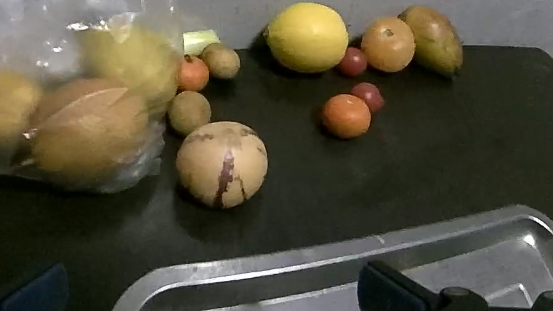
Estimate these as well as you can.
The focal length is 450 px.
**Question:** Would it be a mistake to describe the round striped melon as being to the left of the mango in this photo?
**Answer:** no

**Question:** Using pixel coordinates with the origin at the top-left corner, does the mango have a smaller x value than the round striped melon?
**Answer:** no

